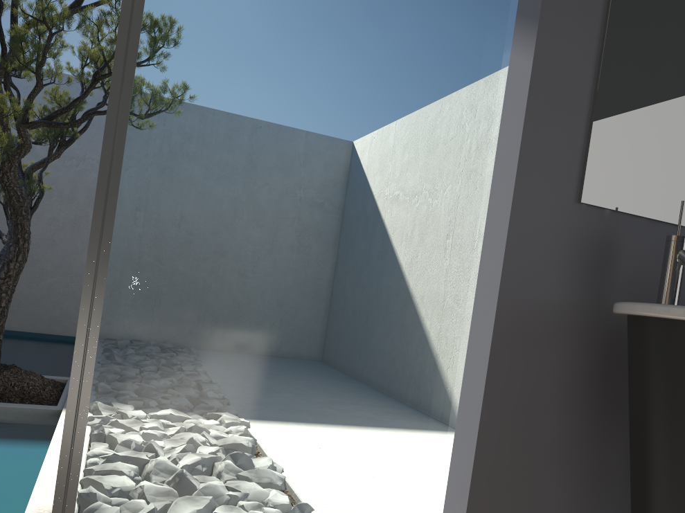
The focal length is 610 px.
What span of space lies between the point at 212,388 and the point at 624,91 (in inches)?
48.3

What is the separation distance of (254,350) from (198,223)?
1.00 ft

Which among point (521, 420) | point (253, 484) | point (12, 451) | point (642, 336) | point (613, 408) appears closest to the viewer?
point (642, 336)

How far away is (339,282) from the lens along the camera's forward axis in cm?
143

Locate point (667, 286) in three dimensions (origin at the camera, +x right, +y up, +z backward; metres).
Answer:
(0.77, -0.07, -1.45)

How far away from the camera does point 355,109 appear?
144 cm

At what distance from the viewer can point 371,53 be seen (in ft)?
4.77

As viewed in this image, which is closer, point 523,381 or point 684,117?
point 523,381

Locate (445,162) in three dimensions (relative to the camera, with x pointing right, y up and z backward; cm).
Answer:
(25, 23, -152)

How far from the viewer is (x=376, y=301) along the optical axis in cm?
146

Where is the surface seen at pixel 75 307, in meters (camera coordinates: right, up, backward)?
(-2.89, -0.56, -6.62)

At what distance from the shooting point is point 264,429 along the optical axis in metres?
1.36

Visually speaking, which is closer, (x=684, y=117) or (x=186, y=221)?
(x=186, y=221)

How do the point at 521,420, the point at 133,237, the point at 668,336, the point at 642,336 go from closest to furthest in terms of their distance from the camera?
the point at 668,336
the point at 642,336
the point at 133,237
the point at 521,420

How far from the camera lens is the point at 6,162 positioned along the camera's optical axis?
12.3 feet

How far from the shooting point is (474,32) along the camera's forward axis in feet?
5.07

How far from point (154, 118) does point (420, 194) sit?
626 mm

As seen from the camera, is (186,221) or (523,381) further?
(523,381)

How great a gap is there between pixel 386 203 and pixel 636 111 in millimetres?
681

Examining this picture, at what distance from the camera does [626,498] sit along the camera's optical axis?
5.17 feet

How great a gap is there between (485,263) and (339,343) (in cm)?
41

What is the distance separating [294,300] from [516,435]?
632 millimetres

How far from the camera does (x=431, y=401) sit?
1.51 metres
